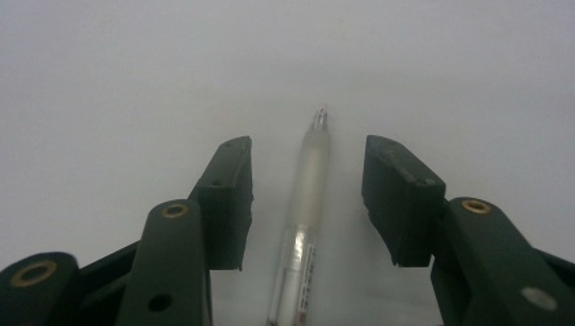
**I need to know if the spot at pixel (x=374, y=263) is closer than 0.14 m to the camera.**
Yes

**I need to know if the spot at pixel (x=409, y=79) is closer than 0.06 m to the camera.**
No

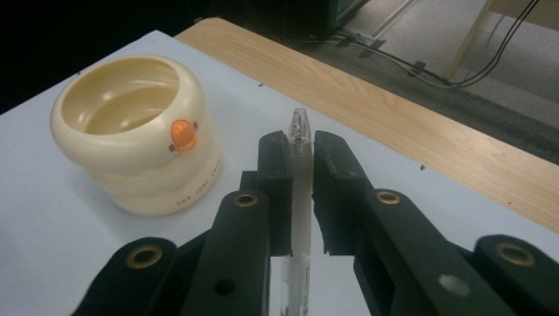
**I need to know if the cup at (x=135, y=134) is closer than 0.3 m to the camera.**
Yes

**I need to know if the spot at pixel (x=433, y=229) is closer than 0.1 m to the camera.**
Yes

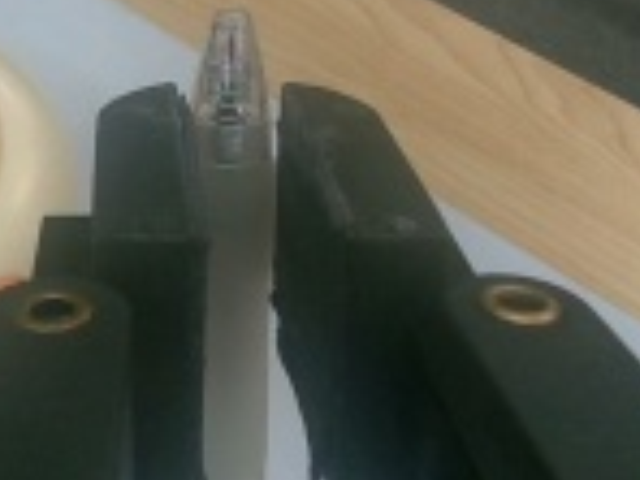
**I need to know if the spot at pixel (x=32, y=192) is closer than 0.08 m to the camera.**
No

**I need to know if the spot at pixel (x=110, y=283) is closer than 0.03 m to the camera.**
No

